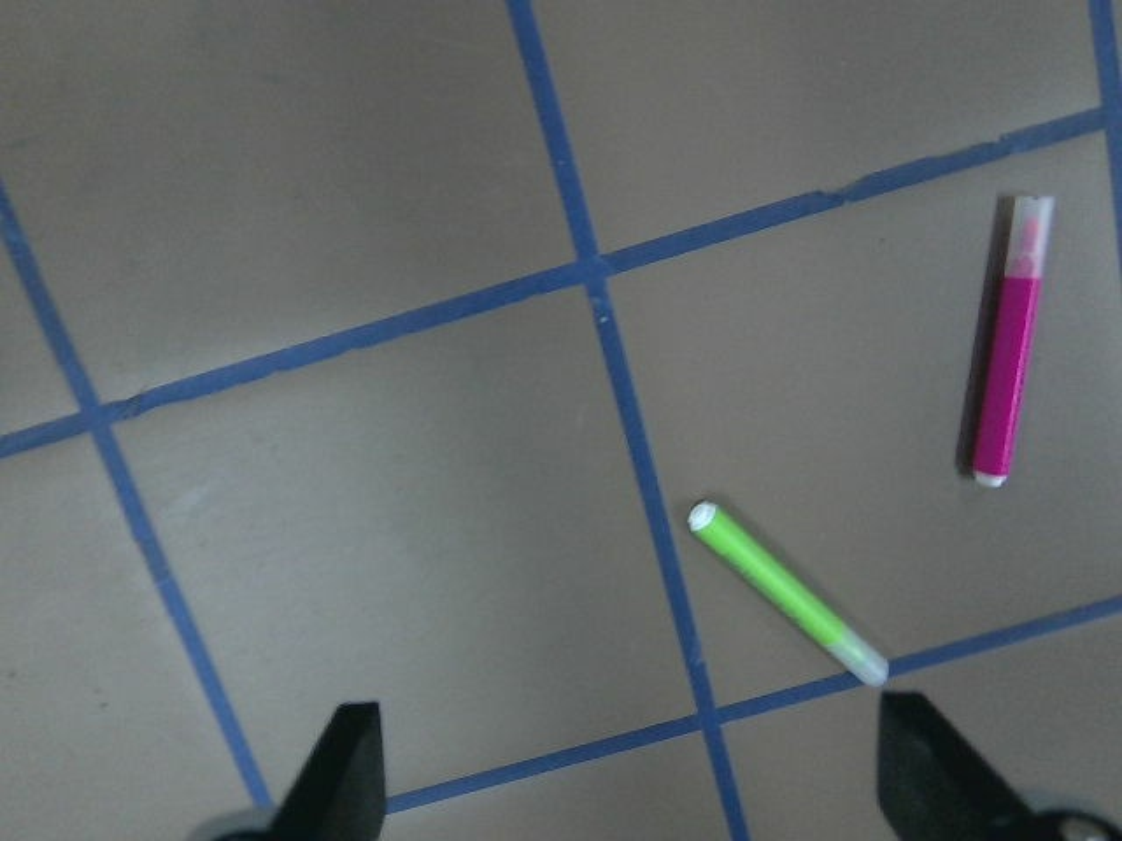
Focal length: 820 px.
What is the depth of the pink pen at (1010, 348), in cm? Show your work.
Real span ≈ 13.2 cm
Opposite edges: (988, 486), (1035, 197)
Span in pixels = sqrt((1035 - 988)^2 + (486 - 197)^2) = 293 px
Depth = focal length * real span / span in pixels = 820 * 13.2 / 293 = 36.9 cm
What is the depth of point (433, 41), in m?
0.34
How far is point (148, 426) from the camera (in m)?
0.38
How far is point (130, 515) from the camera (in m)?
0.39
